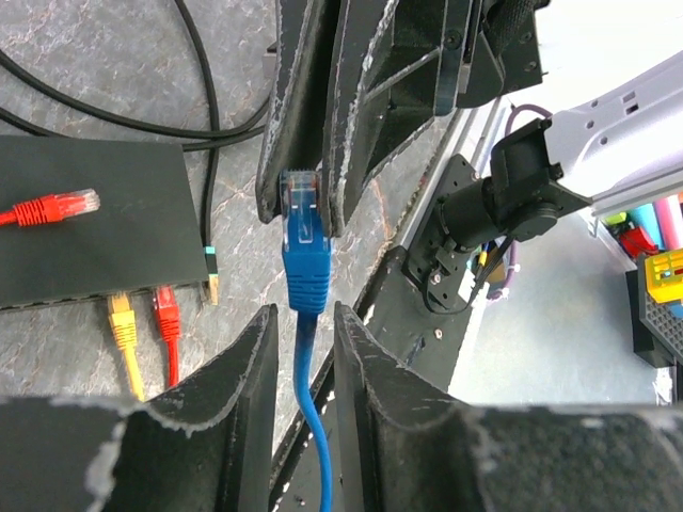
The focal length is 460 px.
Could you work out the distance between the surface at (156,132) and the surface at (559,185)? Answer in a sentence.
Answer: The surface at (559,185) lies at a distance from the surface at (156,132) of about 321 millimetres.
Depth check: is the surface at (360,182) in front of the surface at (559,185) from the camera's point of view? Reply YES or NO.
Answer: YES
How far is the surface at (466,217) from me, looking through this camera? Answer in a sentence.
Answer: Relative to the camera, the surface at (466,217) sits at a depth of 477 millimetres.
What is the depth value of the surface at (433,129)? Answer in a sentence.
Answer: Relative to the camera, the surface at (433,129) sits at a depth of 571 millimetres.
